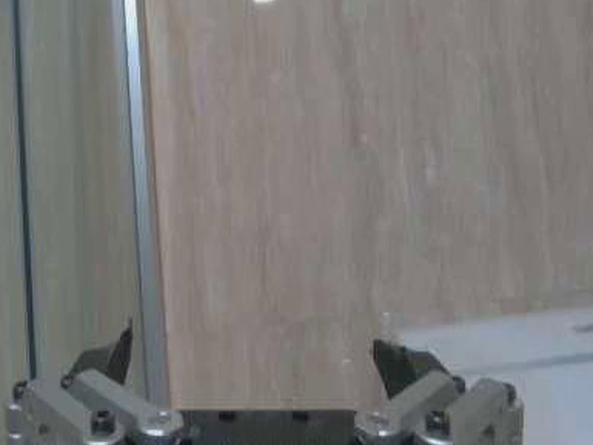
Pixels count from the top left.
Measured from the camera, pixel (566, 140) is eighty-six centimetres away.
From where the picture was taken, pixel (270, 31) is about eighty-seven centimetres away.
The real-world distance between pixel (250, 216) and pixel (479, 62) is approximately forty-three centimetres.
From the viewpoint of this photo, pixel (290, 322) is eighty-two centimetres away.
Straight-line distance, pixel (298, 116) to pixel (270, 31): thirteen centimetres.
The real-world distance between pixel (536, 99) and pixel (290, 322) is approximately forty-nine centimetres.
From the lens, pixel (536, 99) is about eighty-seven centimetres away.
